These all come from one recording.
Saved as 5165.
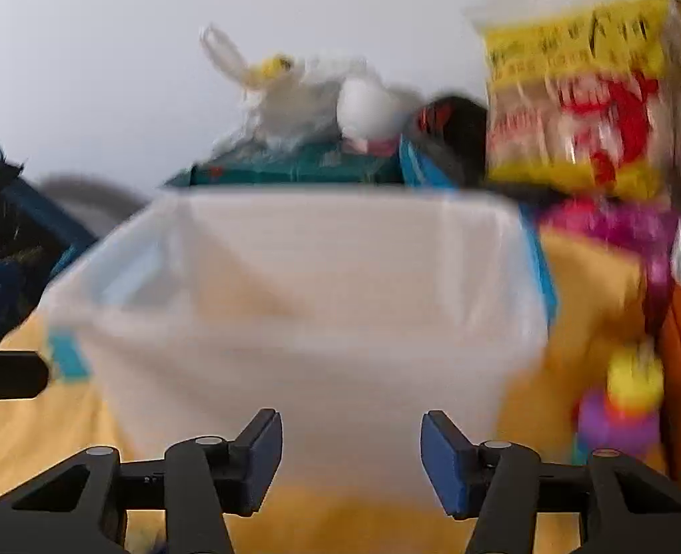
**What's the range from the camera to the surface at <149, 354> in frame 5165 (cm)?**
24.6 cm.

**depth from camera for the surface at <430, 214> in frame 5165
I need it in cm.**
34.4 cm.

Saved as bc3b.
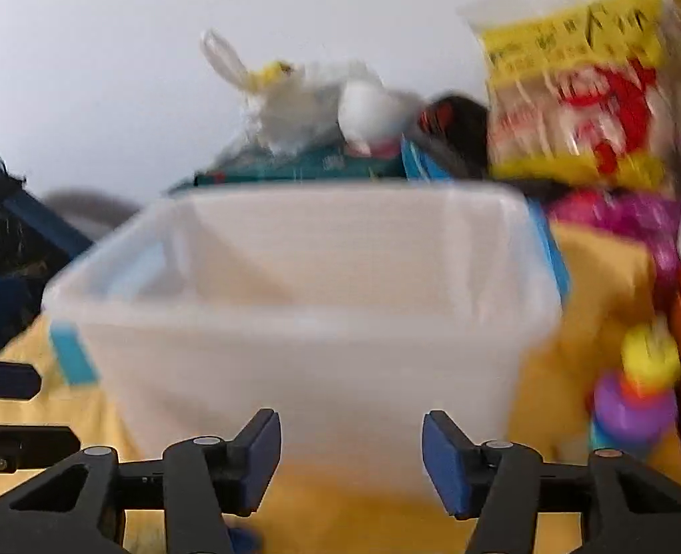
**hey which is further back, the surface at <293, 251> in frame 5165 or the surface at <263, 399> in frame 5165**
The surface at <293, 251> in frame 5165.

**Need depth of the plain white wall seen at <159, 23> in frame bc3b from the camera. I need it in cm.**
75.2 cm.

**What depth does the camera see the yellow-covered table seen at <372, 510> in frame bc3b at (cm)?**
26.7 cm.

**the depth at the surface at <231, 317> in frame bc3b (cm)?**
21.2 cm.

